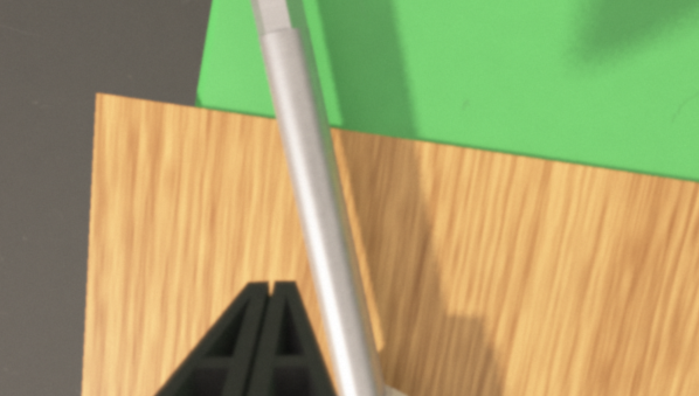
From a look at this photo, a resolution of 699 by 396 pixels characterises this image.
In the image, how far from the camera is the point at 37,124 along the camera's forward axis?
884 mm

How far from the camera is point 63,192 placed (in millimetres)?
898

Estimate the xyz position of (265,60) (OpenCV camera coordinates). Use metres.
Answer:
(-0.014, -0.023, 0.118)

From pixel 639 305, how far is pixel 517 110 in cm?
4.4

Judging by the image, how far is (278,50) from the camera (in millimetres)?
116

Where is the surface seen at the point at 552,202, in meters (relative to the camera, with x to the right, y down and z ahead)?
(0.037, 0.001, 0.129)

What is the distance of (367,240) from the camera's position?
135mm

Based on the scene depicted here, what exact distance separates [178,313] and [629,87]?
0.096m

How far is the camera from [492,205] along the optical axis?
5.13 inches

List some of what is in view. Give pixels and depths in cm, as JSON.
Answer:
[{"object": "screwdriver", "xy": [333, 242], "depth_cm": 12.1}]

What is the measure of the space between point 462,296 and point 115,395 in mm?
76

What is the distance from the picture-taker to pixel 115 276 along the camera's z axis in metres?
0.142

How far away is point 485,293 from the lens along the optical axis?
0.439 feet

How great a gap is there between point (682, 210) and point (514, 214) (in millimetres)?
30

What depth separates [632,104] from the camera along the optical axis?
125 millimetres
